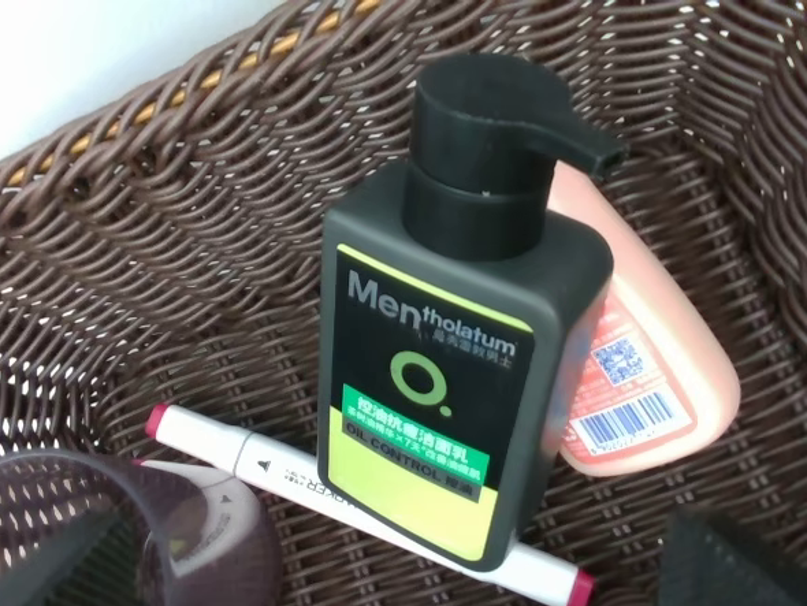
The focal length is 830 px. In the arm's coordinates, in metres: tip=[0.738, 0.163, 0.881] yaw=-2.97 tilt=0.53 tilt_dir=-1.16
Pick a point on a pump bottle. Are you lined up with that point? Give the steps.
Pump bottle: pixel (443, 368)
Spot straight below the gripper: (439, 486)
Gap right in the image ≈ 0.003 m
Gap up in the image ≈ 0.029 m
Image right, in the arm's axes = (cos(yaw), sin(yaw)) = (cos(-2.97), sin(-2.97)) = (-0.985, -0.171)
Image up, in the arm's axes = (-sin(yaw), cos(yaw)) = (0.171, -0.985)
Move = gap right * image right + gap up * image up = 0.003 * (-0.985, -0.171) + 0.029 * (0.171, -0.985) = (0.002, -0.029) m
New position = tip + move = (0.738, 0.163) + (0.002, -0.029) = (0.740, 0.134) m
Length of the move = sqrt(0.002^2 + (-0.029)^2) = 0.029 m
Lined up (within 0.02 m)? 0.029 >= 0.02, so no
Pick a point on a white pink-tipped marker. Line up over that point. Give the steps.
White pink-tipped marker: pixel (274, 465)
Spot straight below the gripper: (439, 486)
Gap right in the image ≈ -0.056 m
Gap up in the image ≈ 0.003 m
Image right, in the arm's axes = (cos(yaw), sin(yaw)) = (cos(-2.97), sin(-2.97)) = (-0.985, -0.171)
Image up, in the arm's axes = (-sin(yaw), cos(yaw)) = (0.171, -0.985)
Move = gap right * image right + gap up * image up = -0.056 * (-0.985, -0.171) + 0.003 * (0.171, -0.985) = (0.056, 0.007) m
New position = tip + move = (0.738, 0.163) + (0.056, 0.007) = (0.794, 0.170) m
Length of the move = sqrt(0.056^2 + 0.007^2) = 0.056 m
Lined up before moving (within 0.02 m)? 0.056 >= 0.02, so no
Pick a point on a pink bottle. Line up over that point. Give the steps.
Pink bottle: pixel (636, 368)
Spot straight below the gripper: (439, 486)
Gap right in the image ≈ 0.052 m
Gap up in the image ≈ 0.031 m
Image right, in the arm's axes = (cos(yaw), sin(yaw)) = (cos(-2.97), sin(-2.97)) = (-0.985, -0.171)
Image up, in the arm's axes = (-sin(yaw), cos(yaw)) = (0.171, -0.985)
Move = gap right * image right + gap up * image up = 0.052 * (-0.985, -0.171) + 0.031 * (0.171, -0.985) = (-0.046, -0.039) m
New position = tip + move = (0.738, 0.163) + (-0.046, -0.039) = (0.692, 0.124) m
Length of the move = sqrt((-0.046)^2 + (-0.039)^2) = 0.060 m
Lined up before moving (within 0.02 m)? 0.060 >= 0.02, so no
